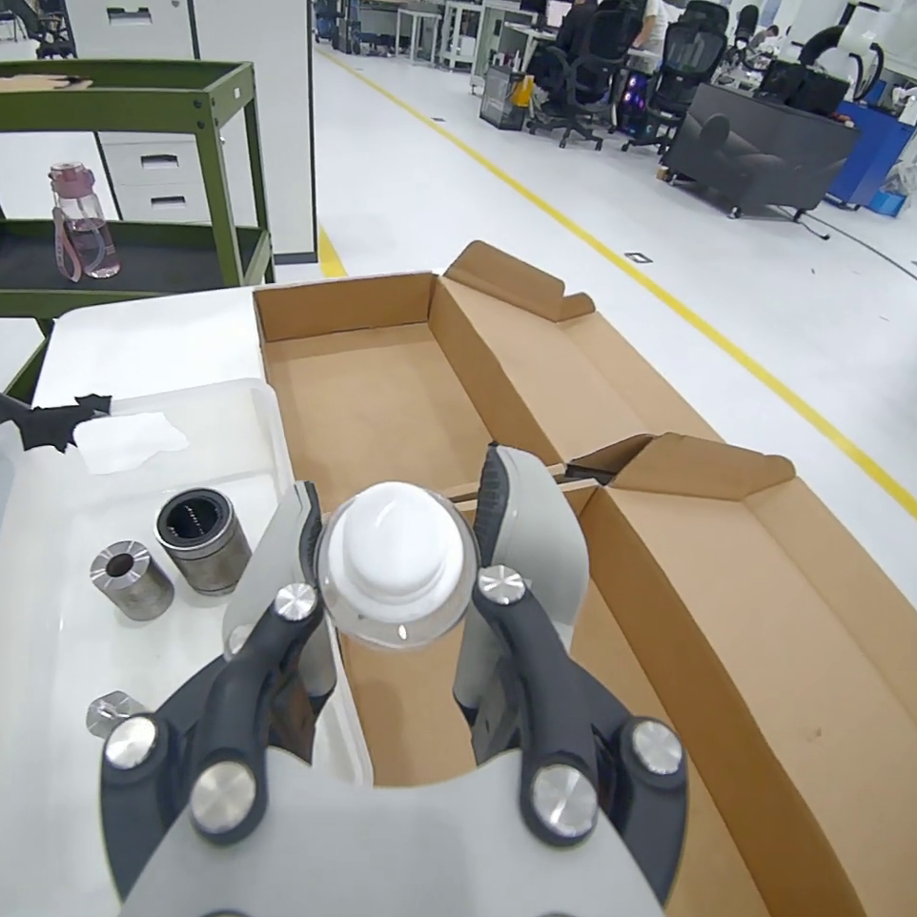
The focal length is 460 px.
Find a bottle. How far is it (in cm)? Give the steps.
Pixel: (80, 232)
Endpoints: (58, 164), (93, 278)
Span in the image = sqrt((93 - 58)**2 + (278 - 164)**2) = 119 px
Physical span ~ 21.6 cm
Depth = focal length * physical span / span in the image = 460 * 21.6 / 119 = 83.5 cm
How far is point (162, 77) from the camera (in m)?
0.83
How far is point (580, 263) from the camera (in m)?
2.10
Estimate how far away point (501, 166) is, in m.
3.01
